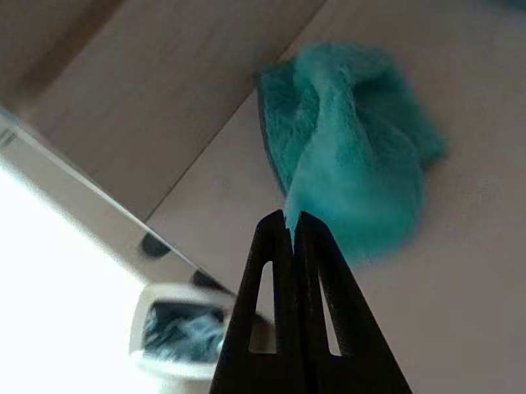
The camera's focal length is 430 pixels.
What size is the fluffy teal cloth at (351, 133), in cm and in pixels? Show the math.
Actual span ≈ 14.8 cm
Edges: (326, 43), (384, 251)
Span in pixels = √((384 - 326)² + (251 - 43)²) = 216 px
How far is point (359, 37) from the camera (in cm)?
36.1
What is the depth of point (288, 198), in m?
0.291
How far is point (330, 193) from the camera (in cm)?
27.3
